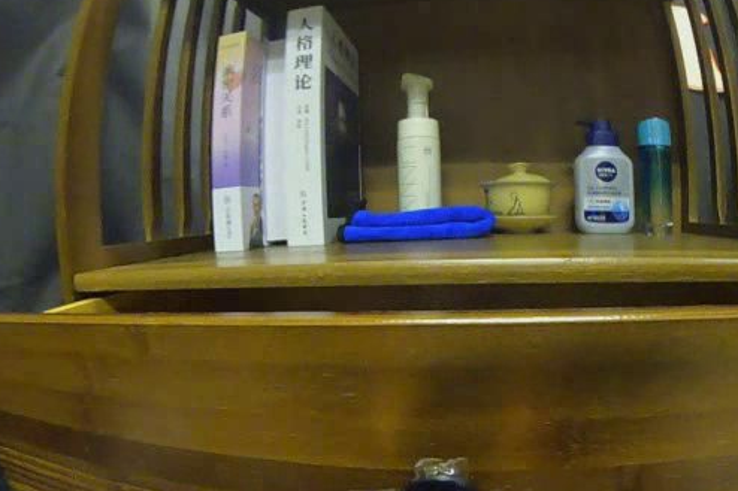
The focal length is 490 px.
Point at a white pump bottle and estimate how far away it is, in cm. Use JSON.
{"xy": [420, 148], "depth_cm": 47.3}
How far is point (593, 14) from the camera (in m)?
0.502
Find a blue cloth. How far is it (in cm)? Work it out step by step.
Position in the image: (439, 223)
Endpoints: (343, 227), (493, 220)
Span in pixels = √((493 − 343)² + (227 − 220)²) = 150 px
Physical span ≈ 13.5 cm
Depth = focal length × physical span / span in pixels = 490 × 13.5 / 150 = 44.1 cm
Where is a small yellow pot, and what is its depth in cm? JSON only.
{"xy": [520, 190], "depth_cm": 48.3}
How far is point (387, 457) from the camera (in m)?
0.149
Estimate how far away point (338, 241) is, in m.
0.447
